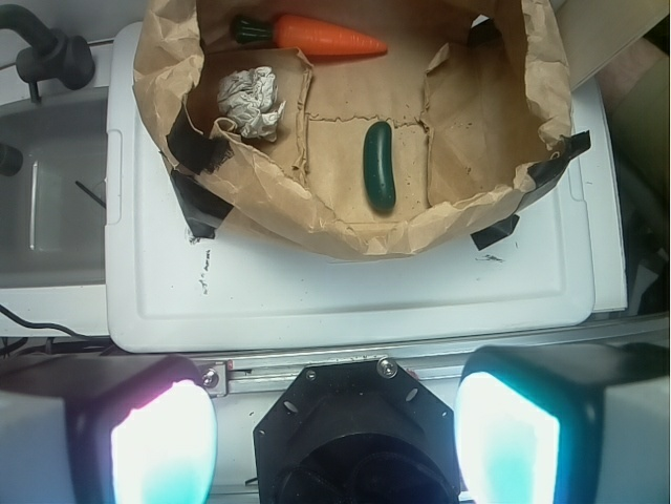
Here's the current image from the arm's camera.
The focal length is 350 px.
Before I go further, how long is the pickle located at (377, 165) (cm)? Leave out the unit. 7.2
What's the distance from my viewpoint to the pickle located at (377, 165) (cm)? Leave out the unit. 26.9
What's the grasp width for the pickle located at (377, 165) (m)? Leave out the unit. 0.024
